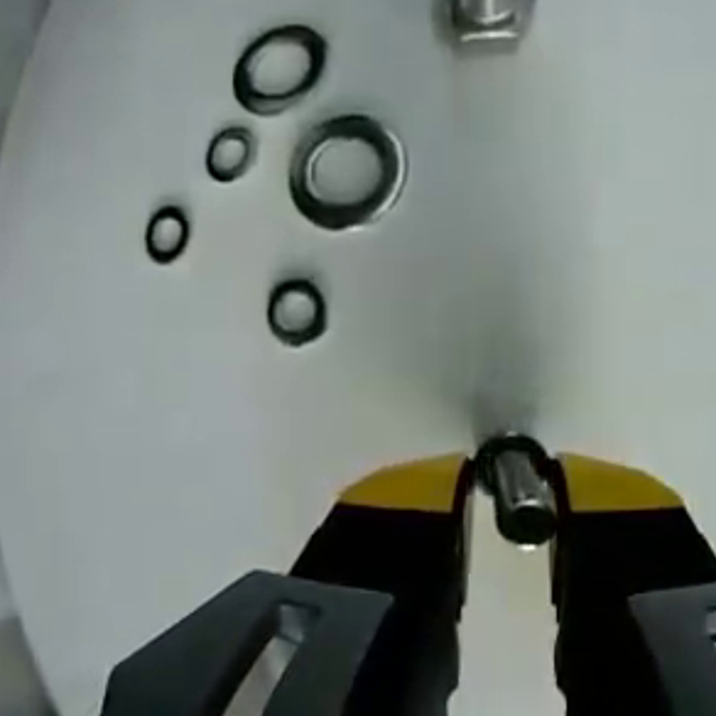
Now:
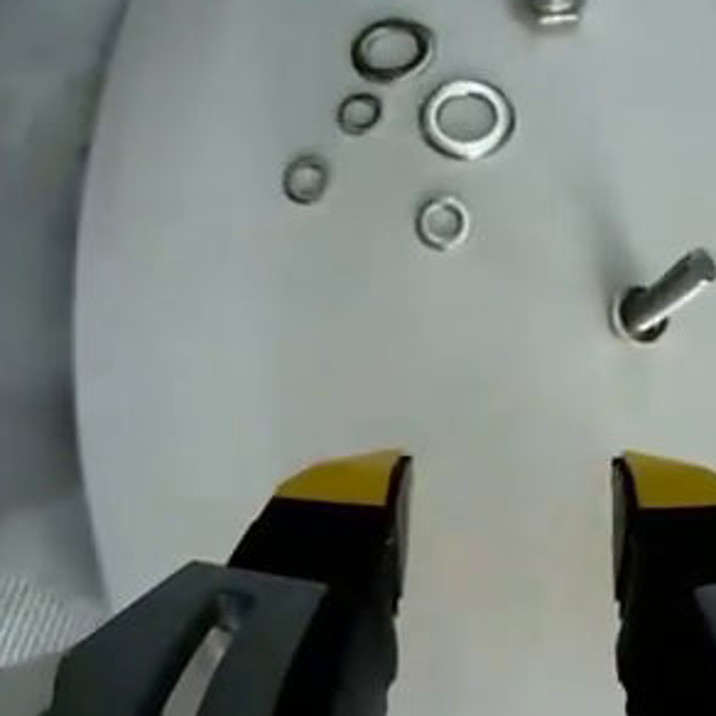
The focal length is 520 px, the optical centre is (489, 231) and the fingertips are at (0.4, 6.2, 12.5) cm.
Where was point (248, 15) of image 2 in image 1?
[149, 19]
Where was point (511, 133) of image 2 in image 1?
[401, 189]
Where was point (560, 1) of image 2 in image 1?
[493, 10]
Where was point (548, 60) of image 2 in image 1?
[471, 86]
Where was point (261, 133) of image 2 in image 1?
[133, 169]
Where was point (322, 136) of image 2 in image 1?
[188, 179]
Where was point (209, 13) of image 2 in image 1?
[115, 15]
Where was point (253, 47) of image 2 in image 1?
[145, 60]
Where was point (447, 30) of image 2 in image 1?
[349, 46]
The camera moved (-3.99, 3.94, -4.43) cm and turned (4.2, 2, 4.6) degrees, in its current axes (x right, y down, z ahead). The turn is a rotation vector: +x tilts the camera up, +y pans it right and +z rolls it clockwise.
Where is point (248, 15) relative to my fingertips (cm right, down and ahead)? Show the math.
Same point in image 1: (149, 19)
Lens distortion: too large to triangulate
Depth ≈ 21.8 cm
Right of the camera ≈ -11.7 cm
Down from the camera ≈ -10.5 cm
Offset = (right, down, depth) - fingertips = (-11.7, -10.5, 21.8) - (0.4, 6.2, 12.5) = (-12.1, -16.7, 9.3) cm
Between the fingers? no
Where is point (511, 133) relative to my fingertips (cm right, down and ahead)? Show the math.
Same point in image 1: (401, 189)
Lens distortion: small
With the camera's turn undone = (401, 189) rotated by (-4.2, -2, -4.6) degrees = (381, 235)
Disparity in x = 381 - 511 = -130 px
Pixels from centre = 381 - 489 = -108 px
Depth = (focal length * move right - pixels from centre * move ahead) / disparity = (520 * (-3.99) - (-108) * (-4.43)) / (-130) = (-2074.8 - 478.44) / (-130) = -2553.24 / (-130) = 19.6 cm
Right of the camera = (x - centre x) * depth / focal length = (511 - 489) * 19.6 / 520 = 0.8 cm
Down from the camera = (y - centre y) * depth / focal length = (133 - 231) * 19.6 / 520 = -3.7 cm
Offset = (right, down, depth) - fingertips = (0.8, -3.7, 19.6) - (0.4, 6.2, 12.5) = (0.4, -9.9, 7.1) cm
Between the fingers? no
